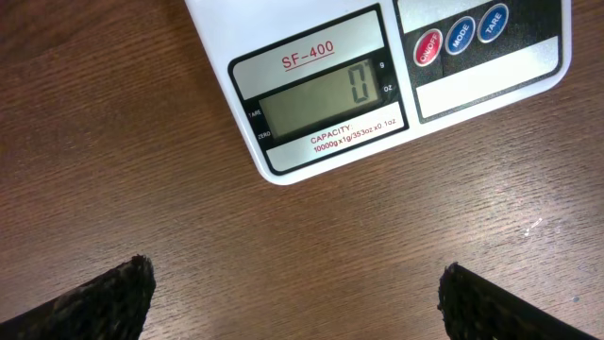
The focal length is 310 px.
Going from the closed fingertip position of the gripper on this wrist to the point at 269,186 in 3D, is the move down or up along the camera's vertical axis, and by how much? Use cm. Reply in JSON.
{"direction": "up", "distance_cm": 2.5}

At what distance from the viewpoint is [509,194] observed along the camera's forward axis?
0.170 meters

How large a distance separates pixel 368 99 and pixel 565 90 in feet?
0.357

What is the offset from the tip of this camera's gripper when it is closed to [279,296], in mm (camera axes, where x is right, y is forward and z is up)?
(-13, 87, -41)

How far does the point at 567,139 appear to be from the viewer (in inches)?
6.44

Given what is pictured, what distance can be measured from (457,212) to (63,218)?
22.0 cm

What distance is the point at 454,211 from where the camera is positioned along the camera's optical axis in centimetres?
17.2

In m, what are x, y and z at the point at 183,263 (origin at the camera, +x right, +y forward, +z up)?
(-0.069, 0.176, -0.053)

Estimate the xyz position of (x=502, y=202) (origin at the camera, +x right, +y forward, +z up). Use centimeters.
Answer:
(11.3, 17.1, -1.8)

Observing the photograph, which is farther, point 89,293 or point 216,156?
point 216,156

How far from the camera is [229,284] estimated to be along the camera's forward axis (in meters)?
0.180

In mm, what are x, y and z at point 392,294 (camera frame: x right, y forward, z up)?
(54, 183, -74)

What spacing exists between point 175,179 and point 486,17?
0.167 metres

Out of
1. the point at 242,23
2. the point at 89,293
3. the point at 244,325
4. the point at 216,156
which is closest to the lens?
the point at 89,293

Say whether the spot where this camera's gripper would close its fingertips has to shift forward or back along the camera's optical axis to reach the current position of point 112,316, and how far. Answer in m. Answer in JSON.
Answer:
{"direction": "back", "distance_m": 0.017}

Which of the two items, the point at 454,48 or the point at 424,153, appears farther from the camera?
the point at 424,153

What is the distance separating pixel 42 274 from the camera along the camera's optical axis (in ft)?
0.577

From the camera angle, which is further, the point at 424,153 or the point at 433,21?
the point at 424,153

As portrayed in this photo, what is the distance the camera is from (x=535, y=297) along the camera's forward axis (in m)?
0.186

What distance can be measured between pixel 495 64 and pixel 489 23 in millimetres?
18

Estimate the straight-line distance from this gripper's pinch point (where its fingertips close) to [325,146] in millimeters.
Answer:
69

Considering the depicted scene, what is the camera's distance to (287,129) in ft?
0.466

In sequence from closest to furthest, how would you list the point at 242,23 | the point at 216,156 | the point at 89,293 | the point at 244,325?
the point at 89,293 < the point at 242,23 < the point at 216,156 < the point at 244,325

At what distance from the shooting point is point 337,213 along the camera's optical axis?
0.171 m

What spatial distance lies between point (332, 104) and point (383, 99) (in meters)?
0.024

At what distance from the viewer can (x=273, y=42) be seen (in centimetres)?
12.9
